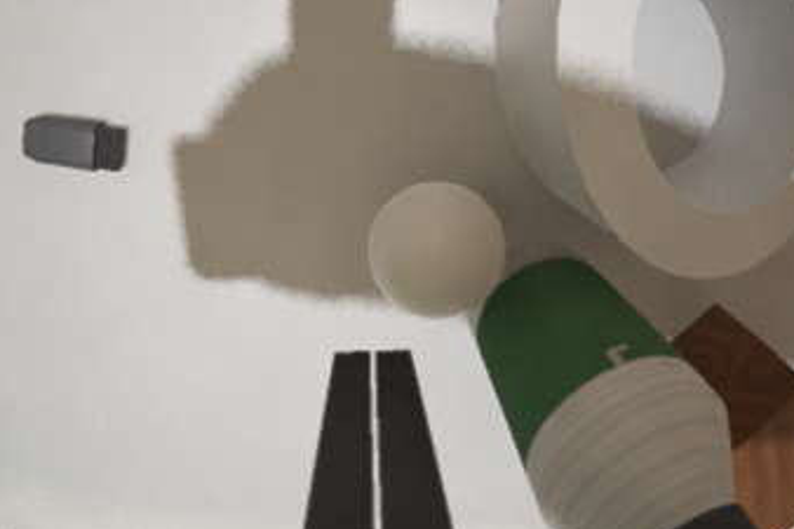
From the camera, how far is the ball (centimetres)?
about 11.4 cm

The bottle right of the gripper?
yes

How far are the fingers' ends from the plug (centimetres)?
about 12.0 cm

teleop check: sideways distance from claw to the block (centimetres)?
13.9 cm to the right

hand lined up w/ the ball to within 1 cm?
no

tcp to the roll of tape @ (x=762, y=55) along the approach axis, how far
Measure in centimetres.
about 4.7 cm

